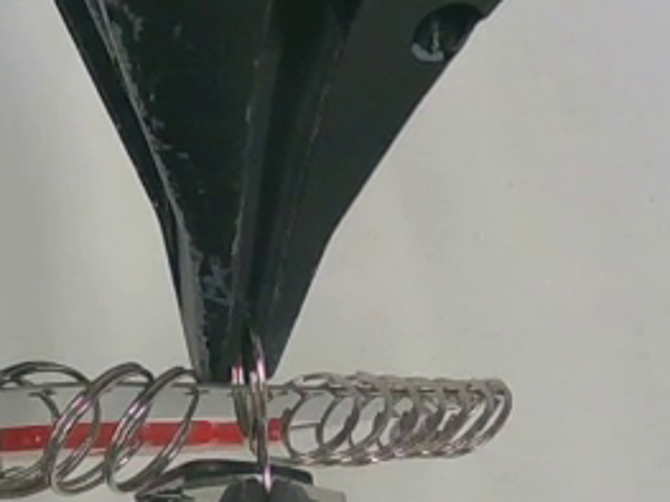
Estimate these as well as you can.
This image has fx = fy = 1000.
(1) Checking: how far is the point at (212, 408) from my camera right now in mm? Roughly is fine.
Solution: 165
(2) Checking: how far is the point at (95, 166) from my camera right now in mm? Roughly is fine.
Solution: 392
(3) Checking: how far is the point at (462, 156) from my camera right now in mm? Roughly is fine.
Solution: 471
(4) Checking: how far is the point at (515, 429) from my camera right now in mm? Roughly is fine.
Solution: 428
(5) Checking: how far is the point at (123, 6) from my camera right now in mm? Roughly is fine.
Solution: 104
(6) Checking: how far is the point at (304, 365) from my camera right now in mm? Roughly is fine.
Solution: 398
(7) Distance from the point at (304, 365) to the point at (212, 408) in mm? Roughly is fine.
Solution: 234
